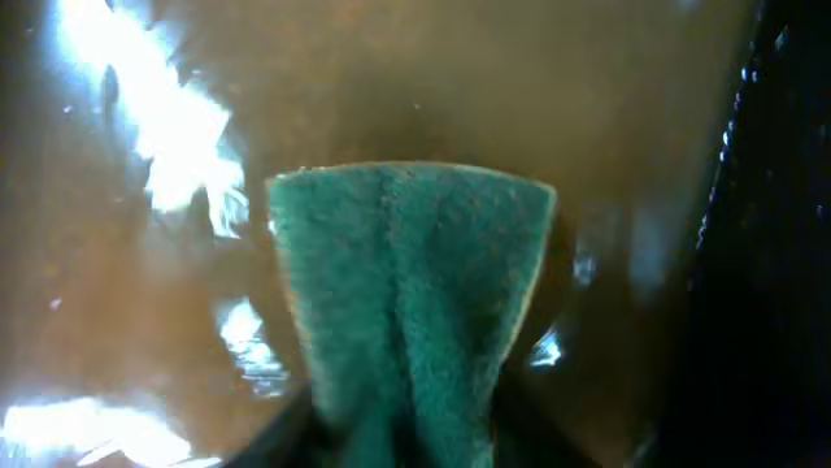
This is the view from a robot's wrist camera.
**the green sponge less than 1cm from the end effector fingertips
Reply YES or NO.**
NO

